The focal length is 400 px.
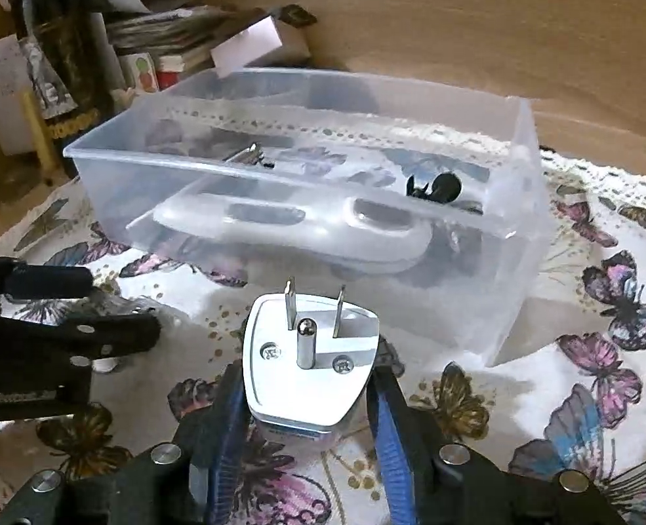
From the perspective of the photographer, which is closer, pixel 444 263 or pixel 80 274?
pixel 444 263

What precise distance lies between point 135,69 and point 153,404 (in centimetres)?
32.1

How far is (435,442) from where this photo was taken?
0.082m

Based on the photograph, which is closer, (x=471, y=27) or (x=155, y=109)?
(x=155, y=109)

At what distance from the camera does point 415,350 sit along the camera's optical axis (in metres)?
0.178

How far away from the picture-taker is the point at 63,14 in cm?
25.0

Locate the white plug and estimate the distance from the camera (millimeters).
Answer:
(311,364), 104 millimeters

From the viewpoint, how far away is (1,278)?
0.156 meters

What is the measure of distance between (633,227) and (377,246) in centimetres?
22.8

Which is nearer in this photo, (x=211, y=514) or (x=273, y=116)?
(x=211, y=514)

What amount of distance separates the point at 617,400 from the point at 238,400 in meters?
0.172

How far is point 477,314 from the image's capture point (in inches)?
6.27

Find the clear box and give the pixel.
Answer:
(514, 266)

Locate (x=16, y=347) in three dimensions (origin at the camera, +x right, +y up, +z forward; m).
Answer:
(-0.100, -0.027, 0.102)

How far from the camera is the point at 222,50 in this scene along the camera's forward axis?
33.5 cm

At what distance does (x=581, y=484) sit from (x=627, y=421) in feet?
0.393

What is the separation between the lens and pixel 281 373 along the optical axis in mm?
104

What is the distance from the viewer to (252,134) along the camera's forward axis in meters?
0.346

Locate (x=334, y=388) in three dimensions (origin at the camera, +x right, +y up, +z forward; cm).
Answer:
(0.3, -3.2, 10.1)
